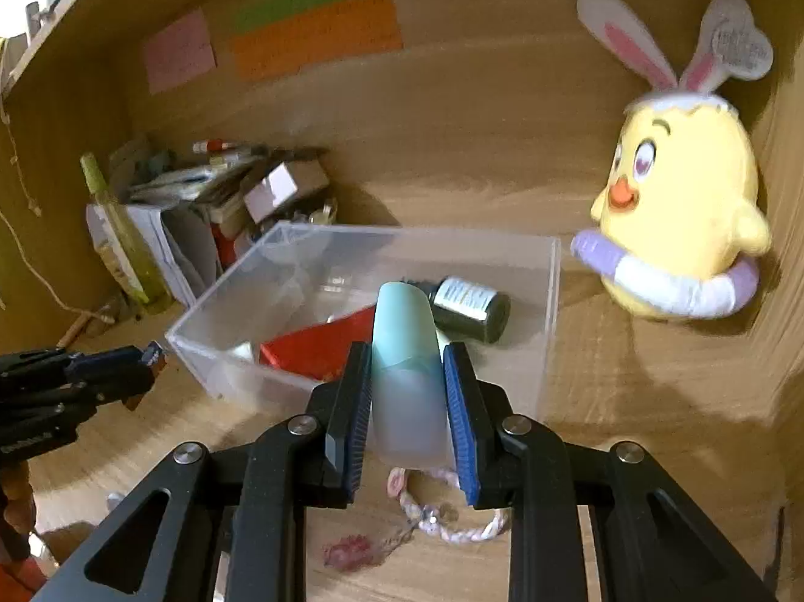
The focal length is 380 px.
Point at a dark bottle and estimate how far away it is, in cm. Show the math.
Position in the image: (469, 309)
Edge pixels: (447, 330), (463, 279)
Size in the image = sqrt((463 - 447)^2 + (330 - 279)^2) = 53 px
Physical size: about 4.0 cm
Depth = focal length * physical size / size in the image = 380 * 4.0 / 53 = 28.7 cm
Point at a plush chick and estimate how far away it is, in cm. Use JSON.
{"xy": [675, 202], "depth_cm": 19.4}
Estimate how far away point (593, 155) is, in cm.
32.8
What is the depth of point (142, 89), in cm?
42.7
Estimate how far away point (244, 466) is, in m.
0.069
